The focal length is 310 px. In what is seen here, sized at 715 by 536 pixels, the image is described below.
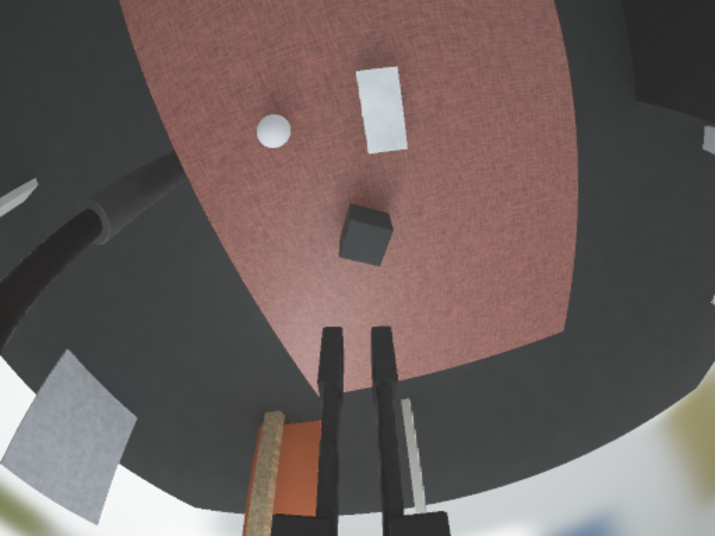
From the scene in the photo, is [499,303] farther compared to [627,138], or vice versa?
[627,138]

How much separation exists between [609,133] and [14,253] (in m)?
3.38

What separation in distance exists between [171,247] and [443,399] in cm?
178.4

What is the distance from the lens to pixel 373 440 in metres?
2.13

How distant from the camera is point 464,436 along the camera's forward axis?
218.9 cm

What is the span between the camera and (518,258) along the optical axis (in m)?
0.49

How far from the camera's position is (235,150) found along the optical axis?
38.8 centimetres

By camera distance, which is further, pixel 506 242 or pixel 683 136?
pixel 683 136

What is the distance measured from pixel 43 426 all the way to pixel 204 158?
2428 millimetres

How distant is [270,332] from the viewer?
1.49 meters

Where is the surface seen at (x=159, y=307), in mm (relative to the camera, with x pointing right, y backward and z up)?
(-1024, -1403, -206)

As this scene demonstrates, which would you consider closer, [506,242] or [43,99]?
[506,242]

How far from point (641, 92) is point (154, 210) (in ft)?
7.09

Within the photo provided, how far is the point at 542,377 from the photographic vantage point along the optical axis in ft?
5.96

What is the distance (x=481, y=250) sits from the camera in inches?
19.01

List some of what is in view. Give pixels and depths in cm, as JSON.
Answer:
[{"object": "block", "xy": [381, 109], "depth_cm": 34.1}, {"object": "ball", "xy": [274, 130], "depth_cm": 33.9}, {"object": "cube", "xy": [365, 235], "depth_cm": 40.0}]

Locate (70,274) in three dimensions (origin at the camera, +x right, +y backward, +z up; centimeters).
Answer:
(-164.7, -127.7, -3.6)

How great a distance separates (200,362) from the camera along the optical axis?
1625 millimetres
